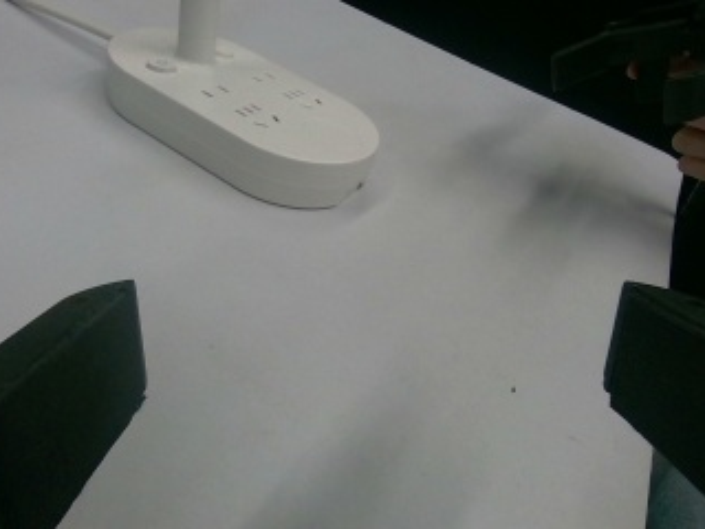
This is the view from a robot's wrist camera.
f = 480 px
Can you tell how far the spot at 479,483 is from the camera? 174 mm
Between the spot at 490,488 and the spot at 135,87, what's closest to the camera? The spot at 490,488
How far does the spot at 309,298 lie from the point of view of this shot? 216 mm
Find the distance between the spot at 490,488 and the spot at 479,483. 4 mm
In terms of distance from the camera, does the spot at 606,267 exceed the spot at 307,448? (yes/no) Yes
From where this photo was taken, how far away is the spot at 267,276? 218 mm
